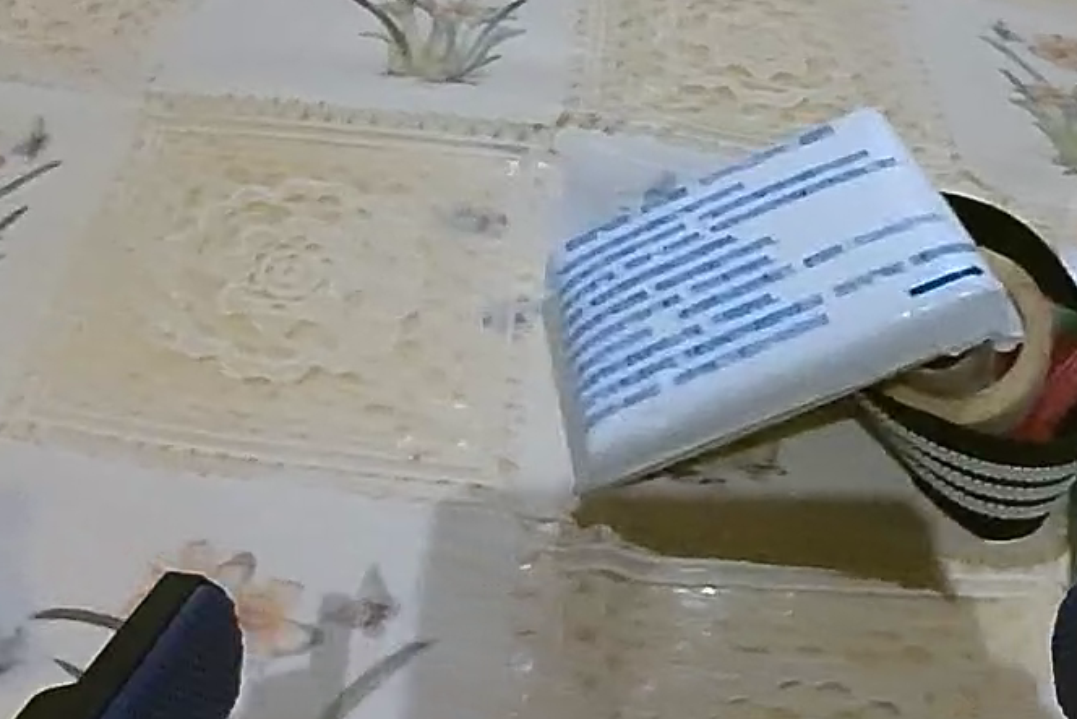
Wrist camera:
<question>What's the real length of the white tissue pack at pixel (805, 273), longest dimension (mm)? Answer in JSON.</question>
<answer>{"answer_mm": 77}</answer>
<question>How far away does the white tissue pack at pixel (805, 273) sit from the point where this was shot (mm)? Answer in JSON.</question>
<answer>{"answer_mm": 171}</answer>
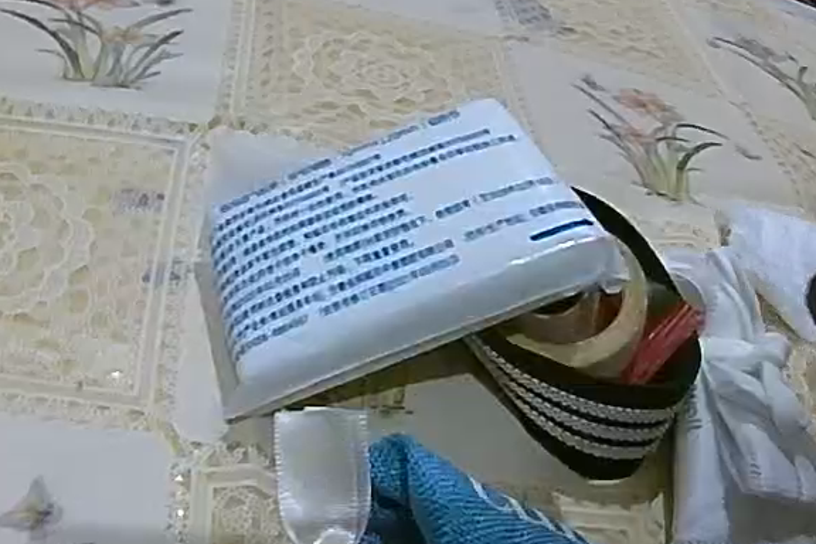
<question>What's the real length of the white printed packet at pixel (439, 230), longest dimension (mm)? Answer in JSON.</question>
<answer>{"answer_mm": 77}</answer>
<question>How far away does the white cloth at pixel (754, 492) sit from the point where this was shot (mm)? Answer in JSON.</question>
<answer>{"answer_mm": 164}</answer>
